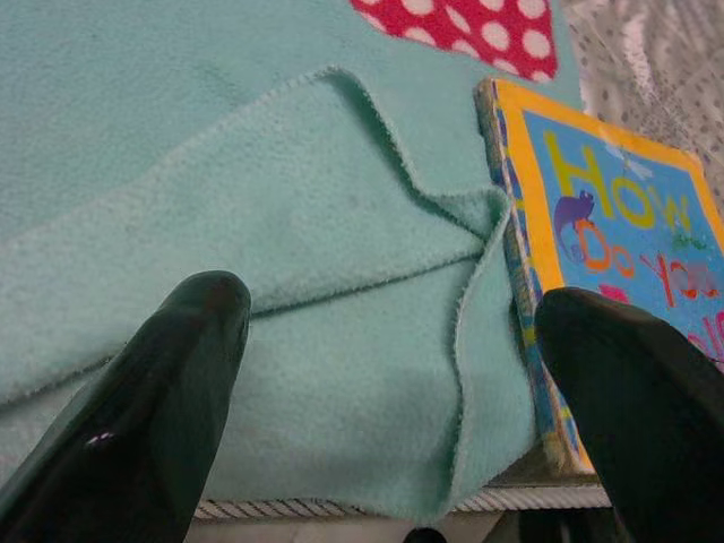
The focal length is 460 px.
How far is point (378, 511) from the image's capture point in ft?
0.518

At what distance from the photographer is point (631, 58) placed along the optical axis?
33.4cm

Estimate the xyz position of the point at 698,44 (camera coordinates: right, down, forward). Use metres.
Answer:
(0.265, -0.186, 0.380)

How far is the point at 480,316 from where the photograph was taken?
0.172 metres

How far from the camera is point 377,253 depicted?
0.535 feet

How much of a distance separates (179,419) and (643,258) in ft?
0.738

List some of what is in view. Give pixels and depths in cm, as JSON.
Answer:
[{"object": "book", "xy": [617, 260], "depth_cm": 21.4}]

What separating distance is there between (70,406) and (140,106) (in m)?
0.128

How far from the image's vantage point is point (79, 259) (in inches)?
4.95

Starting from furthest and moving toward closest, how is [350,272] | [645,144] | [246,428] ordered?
[645,144] > [350,272] > [246,428]

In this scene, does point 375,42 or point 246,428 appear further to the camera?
point 375,42

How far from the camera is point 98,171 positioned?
0.142 metres

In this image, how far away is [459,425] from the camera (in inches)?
6.16

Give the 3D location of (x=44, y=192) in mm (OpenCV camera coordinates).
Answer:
(-95, -23, 134)

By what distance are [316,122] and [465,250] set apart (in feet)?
0.249

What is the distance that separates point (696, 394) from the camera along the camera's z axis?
0.061 m

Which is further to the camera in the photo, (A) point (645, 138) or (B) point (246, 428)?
(A) point (645, 138)

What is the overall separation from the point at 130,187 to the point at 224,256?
3.6 centimetres
